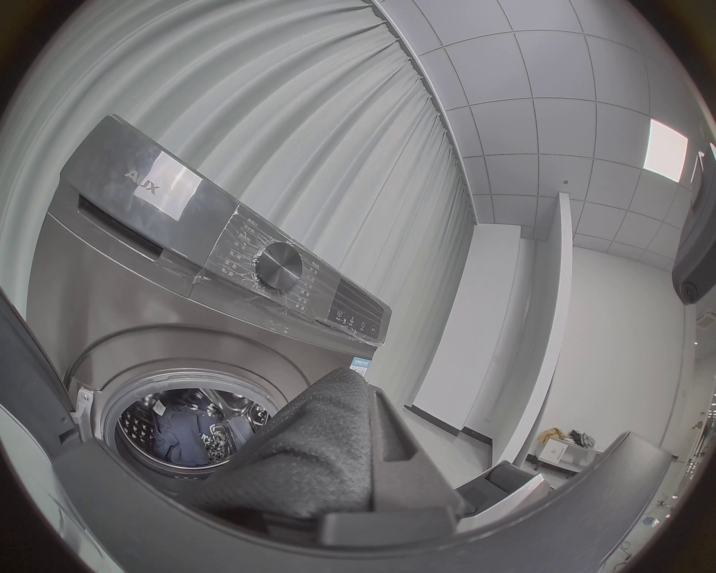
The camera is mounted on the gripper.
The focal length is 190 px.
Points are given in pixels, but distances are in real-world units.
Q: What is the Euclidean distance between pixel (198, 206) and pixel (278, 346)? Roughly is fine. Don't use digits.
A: Eight inches
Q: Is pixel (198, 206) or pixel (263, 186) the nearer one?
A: Pixel (198, 206)
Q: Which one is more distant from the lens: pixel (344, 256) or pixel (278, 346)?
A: Pixel (344, 256)
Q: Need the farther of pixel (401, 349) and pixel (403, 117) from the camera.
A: Pixel (401, 349)
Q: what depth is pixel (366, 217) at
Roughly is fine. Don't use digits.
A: Forty-two inches
